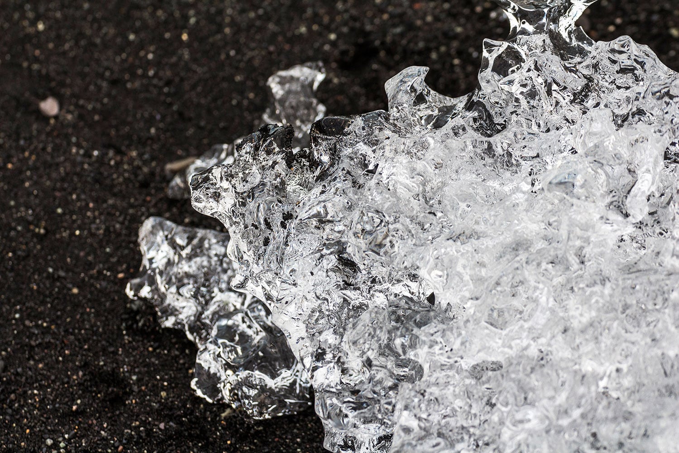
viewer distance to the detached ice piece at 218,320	54 cm
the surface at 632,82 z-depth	48 cm
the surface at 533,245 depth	45 cm
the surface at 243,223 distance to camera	48 cm
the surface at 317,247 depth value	47 cm
